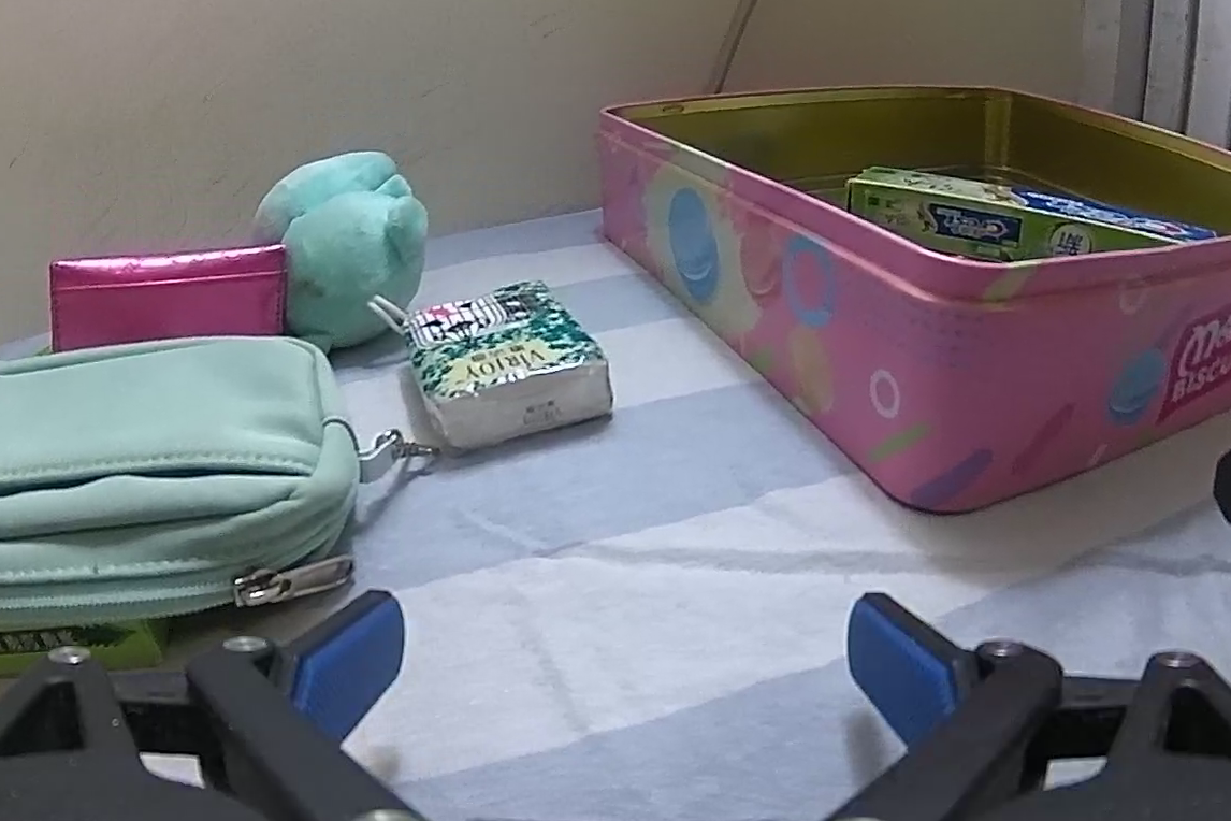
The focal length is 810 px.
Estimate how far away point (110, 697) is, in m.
0.07
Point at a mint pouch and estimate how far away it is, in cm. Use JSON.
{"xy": [61, 467], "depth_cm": 16.6}
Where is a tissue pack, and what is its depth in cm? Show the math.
Pixel: (512, 376)
Opposite edges: (418, 385), (594, 340)
Span in the image = √((594 - 418)² + (385 - 340)²) = 182 px
Physical span ≈ 5.7 cm
Depth = focal length × physical span / span in the image = 810 × 5.7 / 182 = 25.4 cm
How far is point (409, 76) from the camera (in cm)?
41.1
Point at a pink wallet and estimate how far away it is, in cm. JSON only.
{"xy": [169, 296], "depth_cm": 26.6}
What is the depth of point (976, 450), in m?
0.19
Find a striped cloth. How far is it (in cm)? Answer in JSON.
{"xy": [641, 543], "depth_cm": 20.6}
